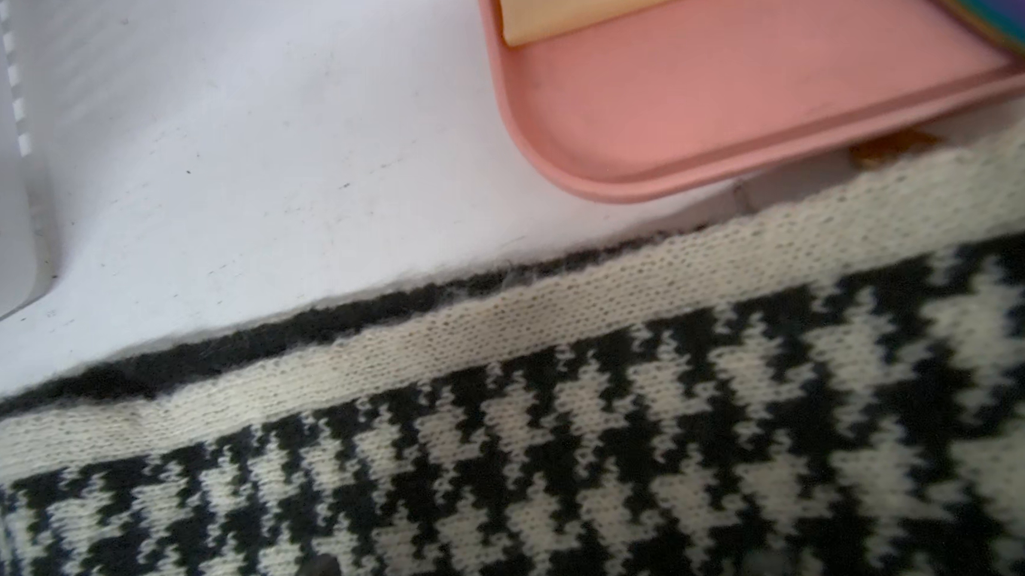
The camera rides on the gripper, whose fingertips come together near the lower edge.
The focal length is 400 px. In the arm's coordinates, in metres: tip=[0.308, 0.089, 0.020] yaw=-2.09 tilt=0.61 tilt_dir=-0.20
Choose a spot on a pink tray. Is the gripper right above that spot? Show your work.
Pink tray: pixel (641, 113)
Where the gripper would land: (537, 570)
Error right in the image ≈ 0.027 m
Error up in the image ≈ 0.110 m
Image right, in the arm's axes = (cos(yaw), sin(yaw)) = (cos(-2.09), sin(-2.09)) = (-0.496, -0.868)
Image up, in the arm's axes = (-sin(yaw), cos(yaw)) = (0.868, -0.496)
Move = error right · image right + error up · image up = 0.027 · (-0.496, -0.868) + 0.110 · (0.868, -0.496) = (0.082, -0.078) m
Goal = tip + move = (0.308, 0.089) + (0.082, -0.078) = (0.390, 0.011) m
Length of the move = √(0.082² + (-0.078)²) = 0.113 m
Lined up (within 0.02 m)? 0.113 ≥ 0.02, so no
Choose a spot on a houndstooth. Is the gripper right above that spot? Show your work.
Houndstooth: pixel (579, 486)
Where the gripper would land: (537, 570)
Error right in the image ≈ 0.010 m
Error up in the image ≈ 0.018 m
Image right, in the arm's axes = (cos(yaw), sin(yaw)) = (cos(-2.09), sin(-2.09)) = (-0.496, -0.868)
Image up, in the arm's axes = (-sin(yaw), cos(yaw)) = (0.868, -0.496)
Move = error right · image right + error up · image up = 0.010 · (-0.496, -0.868) + 0.018 · (0.868, -0.496) = (0.011, -0.018) m
Goal = tip + move = (0.308, 0.089) + (0.011, -0.018) = (0.319, 0.071) m
Length of the move = √(0.011² + (-0.018)²) = 0.021 m
Lined up (within 0.02 m)? 0.021 ≥ 0.02, so no
